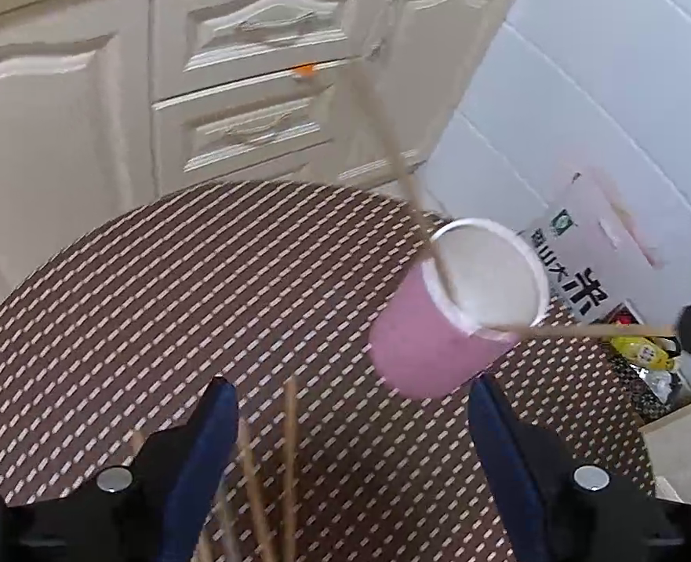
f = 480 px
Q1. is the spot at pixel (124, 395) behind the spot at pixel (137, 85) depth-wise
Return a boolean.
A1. False

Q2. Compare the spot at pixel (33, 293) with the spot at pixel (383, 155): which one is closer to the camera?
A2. spot at pixel (33, 293)

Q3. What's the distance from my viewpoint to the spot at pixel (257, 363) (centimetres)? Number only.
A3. 31.6

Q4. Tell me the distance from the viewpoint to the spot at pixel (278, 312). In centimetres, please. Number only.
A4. 33.9

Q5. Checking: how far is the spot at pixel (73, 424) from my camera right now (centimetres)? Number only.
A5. 26.0

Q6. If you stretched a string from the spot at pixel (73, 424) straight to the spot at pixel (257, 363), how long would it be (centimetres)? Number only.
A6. 13.0

